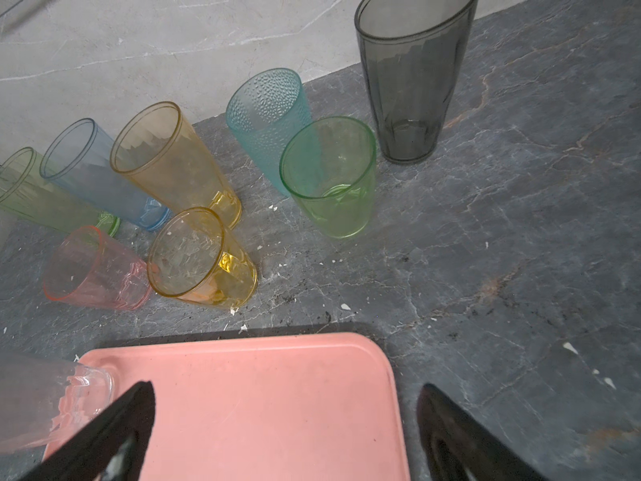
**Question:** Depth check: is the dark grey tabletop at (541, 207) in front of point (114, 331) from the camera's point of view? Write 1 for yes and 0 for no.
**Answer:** 1

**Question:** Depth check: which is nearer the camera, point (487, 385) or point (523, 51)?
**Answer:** point (487, 385)

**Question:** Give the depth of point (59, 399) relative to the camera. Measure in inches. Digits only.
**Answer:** 8.6

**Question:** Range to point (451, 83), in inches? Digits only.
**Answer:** 9.5

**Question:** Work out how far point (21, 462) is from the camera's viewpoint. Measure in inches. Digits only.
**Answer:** 10.9

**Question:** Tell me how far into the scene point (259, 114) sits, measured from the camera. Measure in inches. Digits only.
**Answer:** 11.3

